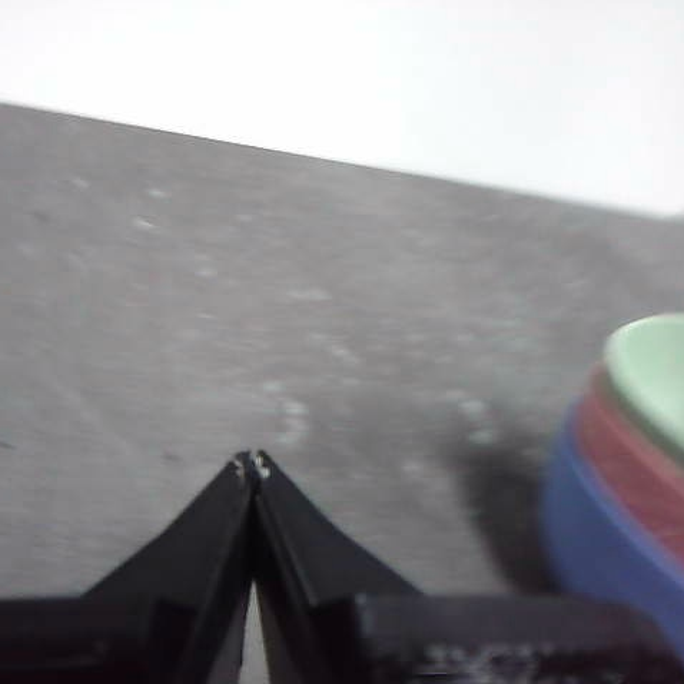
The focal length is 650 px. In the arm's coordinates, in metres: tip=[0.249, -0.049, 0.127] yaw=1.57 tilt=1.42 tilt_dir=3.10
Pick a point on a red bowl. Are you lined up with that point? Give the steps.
Red bowl: pixel (656, 490)
Spot straight below the gripper: below the picture
Gap right in the picture ≈ 0.150 m
Gap up in the picture ≈ 0.066 m
Picture right, in the arm's axes = (cos(yaw), sin(yaw)) = (cos(1.57), sin(1.57)) = (0.001, 1.000)
Picture up, in the arm's axes = (-sin(yaw), cos(yaw)) = (-1.000, 0.001)
Move = gap right × picture right + gap up × picture up = 0.150 × (0.001, 1.000) + 0.066 × (-1.000, 0.001) = (-0.066, 0.150) m
Goal = tip + move = (0.249, -0.049) + (-0.066, 0.150) = (0.183, 0.101) m
Length of the move = √((-0.066)² + 0.150²) = 0.164 m
Lined up (within 0.02 m)? 0.164 ≥ 0.02, so no
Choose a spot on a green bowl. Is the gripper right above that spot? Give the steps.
Green bowl: pixel (651, 354)
Spot straight below the gripper: below the picture
Gap right in the picture ≈ 0.187 m
Gap up in the picture ≈ 0.148 m
Picture right, in the arm's axes = (cos(yaw), sin(yaw)) = (cos(1.57), sin(1.57)) = (0.001, 1.000)
Picture up, in the arm's axes = (-sin(yaw), cos(yaw)) = (-1.000, 0.001)
Move = gap right × picture right + gap up × picture up = 0.187 × (0.001, 1.000) + 0.148 × (-1.000, 0.001) = (-0.148, 0.187) m
Goal = tip + move = (0.249, -0.049) + (-0.148, 0.187) = (0.101, 0.138) m
Length of the move = √((-0.148)² + 0.187²) = 0.238 m
Lined up (within 0.02 m)? 0.238 ≥ 0.02, so no
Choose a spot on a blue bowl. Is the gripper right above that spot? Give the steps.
Blue bowl: pixel (604, 555)
Spot straight below the gripper: below the picture
Gap right in the picture ≈ 0.148 m
Gap up in the picture ≈ 0.064 m
Picture right, in the arm's axes = (cos(yaw), sin(yaw)) = (cos(1.57), sin(1.57)) = (0.001, 1.000)
Picture up, in the arm's axes = (-sin(yaw), cos(yaw)) = (-1.000, 0.001)
Move = gap right × picture right + gap up × picture up = 0.148 × (0.001, 1.000) + 0.064 × (-1.000, 0.001) = (-0.064, 0.148) m
Goal = tip + move = (0.249, -0.049) + (-0.064, 0.148) = (0.185, 0.099) m
Length of the move = √((-0.064)² + 0.148²) = 0.161 m
Lined up (within 0.02 m)? 0.161 ≥ 0.02, so no
